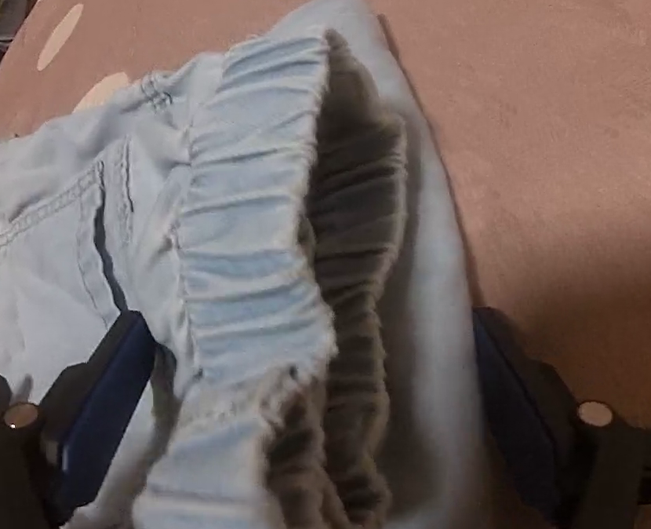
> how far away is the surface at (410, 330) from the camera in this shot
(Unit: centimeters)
Approximately 11.1 centimeters
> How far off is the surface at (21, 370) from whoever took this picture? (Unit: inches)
Approximately 6.4 inches
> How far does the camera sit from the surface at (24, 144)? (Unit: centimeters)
Approximately 18.2 centimeters
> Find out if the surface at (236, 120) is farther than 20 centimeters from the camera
No
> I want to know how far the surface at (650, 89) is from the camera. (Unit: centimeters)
Approximately 10.0 centimeters
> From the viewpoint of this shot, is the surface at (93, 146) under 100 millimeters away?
No
